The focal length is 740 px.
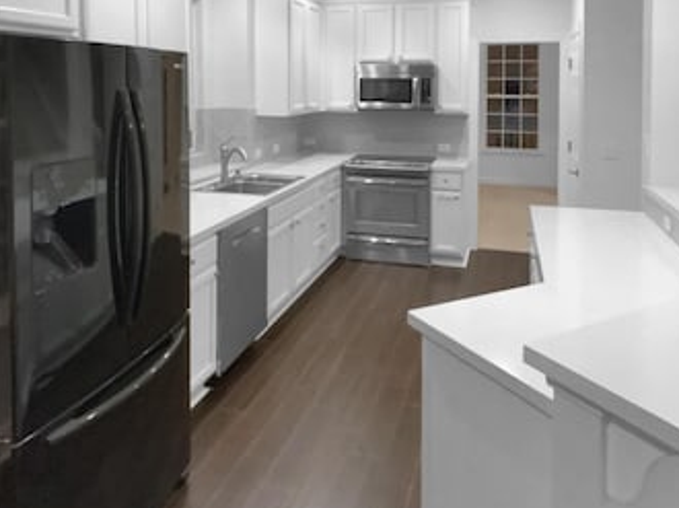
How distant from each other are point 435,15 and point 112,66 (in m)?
4.99

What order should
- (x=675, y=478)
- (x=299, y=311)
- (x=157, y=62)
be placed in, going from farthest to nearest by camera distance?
(x=299, y=311) → (x=157, y=62) → (x=675, y=478)

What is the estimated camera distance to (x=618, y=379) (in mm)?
1309

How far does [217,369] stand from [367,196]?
3.25 m

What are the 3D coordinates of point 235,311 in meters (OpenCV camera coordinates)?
(-0.56, 0.30, 3.91)

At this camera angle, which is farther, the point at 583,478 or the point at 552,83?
the point at 552,83

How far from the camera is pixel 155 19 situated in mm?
3431

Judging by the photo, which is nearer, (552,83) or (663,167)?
(663,167)

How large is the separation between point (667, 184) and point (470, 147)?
2930 mm

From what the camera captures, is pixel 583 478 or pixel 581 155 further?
pixel 581 155

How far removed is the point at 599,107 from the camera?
18.2 feet

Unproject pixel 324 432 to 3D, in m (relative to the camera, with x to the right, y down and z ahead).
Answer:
(-0.08, 0.81, 3.43)

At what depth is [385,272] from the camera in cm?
639

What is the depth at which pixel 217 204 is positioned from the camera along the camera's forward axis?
4050mm

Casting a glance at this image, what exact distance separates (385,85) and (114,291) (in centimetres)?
489

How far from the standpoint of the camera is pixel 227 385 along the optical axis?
12.9ft

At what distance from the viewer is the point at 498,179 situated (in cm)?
1193

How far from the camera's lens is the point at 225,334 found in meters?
3.79

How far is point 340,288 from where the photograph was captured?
585cm

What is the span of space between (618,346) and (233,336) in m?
2.68

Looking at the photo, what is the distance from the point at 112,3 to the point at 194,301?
4.51 ft

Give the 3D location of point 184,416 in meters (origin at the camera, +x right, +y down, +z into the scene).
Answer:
(-0.60, 0.62, 2.84)

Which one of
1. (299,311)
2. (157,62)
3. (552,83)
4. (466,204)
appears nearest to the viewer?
(157,62)
